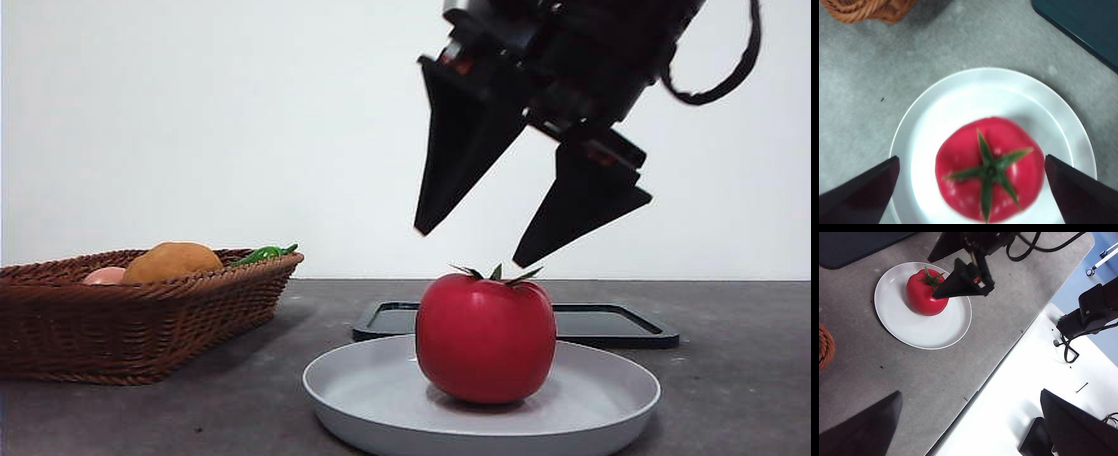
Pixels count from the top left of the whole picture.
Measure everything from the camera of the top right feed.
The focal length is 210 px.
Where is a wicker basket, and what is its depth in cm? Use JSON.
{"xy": [865, 9], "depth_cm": 19.7}
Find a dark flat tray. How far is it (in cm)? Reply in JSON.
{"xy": [1080, 22], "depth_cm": 20.0}
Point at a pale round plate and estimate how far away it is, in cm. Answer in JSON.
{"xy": [959, 102], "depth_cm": 21.7}
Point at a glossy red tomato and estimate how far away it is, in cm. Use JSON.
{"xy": [989, 168], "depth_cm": 13.9}
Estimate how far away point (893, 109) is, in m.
0.241
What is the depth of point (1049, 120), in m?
0.190
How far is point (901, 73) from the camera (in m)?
0.246
